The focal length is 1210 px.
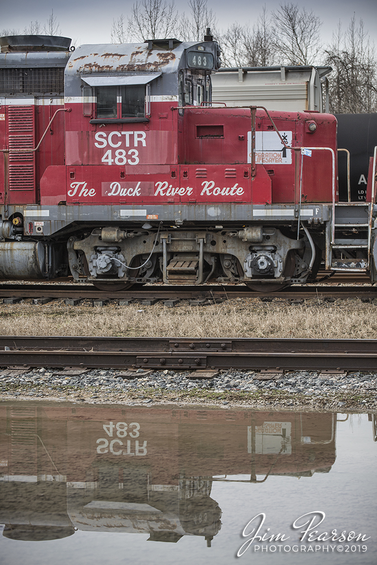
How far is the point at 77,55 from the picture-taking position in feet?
63.9

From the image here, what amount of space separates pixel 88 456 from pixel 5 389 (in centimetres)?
363

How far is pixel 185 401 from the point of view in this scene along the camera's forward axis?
1045 centimetres

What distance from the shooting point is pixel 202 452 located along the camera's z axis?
312 inches

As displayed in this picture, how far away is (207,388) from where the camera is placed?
11.2 m

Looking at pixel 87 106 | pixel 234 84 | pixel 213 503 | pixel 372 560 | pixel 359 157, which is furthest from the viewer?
pixel 234 84

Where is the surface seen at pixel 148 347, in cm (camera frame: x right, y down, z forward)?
(-46, 75, 1388)

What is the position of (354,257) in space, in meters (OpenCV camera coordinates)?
(2.77, -0.41, 20.22)

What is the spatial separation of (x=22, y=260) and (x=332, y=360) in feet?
30.0

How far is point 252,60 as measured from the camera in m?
65.2

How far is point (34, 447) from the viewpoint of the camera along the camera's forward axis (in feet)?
27.0

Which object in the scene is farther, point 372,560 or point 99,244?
point 99,244

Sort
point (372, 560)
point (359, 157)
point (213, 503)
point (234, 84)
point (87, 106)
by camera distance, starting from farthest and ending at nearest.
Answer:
1. point (234, 84)
2. point (359, 157)
3. point (87, 106)
4. point (213, 503)
5. point (372, 560)

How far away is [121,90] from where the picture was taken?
19.0 m

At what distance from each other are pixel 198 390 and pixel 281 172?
30.9ft

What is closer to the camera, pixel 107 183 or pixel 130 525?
pixel 130 525

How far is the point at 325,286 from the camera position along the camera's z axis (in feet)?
72.8

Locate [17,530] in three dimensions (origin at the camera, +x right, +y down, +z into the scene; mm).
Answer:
(-872, 1262, 6145)

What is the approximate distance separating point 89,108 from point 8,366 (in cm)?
731

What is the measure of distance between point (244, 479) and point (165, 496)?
22.5 inches

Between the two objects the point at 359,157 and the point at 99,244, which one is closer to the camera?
the point at 99,244

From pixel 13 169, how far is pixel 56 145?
0.90m

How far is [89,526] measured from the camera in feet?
20.6
